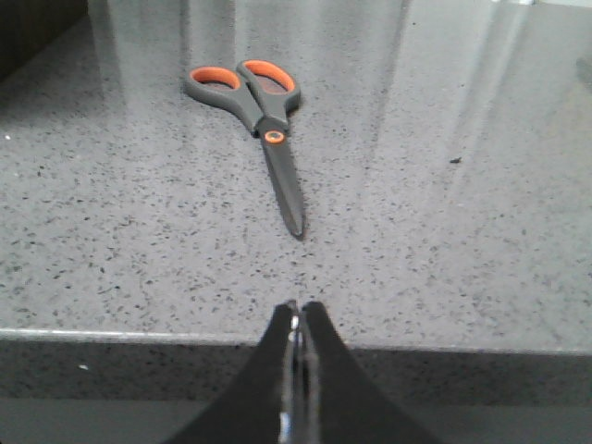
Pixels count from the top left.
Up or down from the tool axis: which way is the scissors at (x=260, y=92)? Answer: Move the gripper up.
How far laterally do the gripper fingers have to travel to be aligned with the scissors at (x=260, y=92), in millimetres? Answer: About 24 millimetres to the left.
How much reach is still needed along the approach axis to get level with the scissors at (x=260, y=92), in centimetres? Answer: 21.6 centimetres.
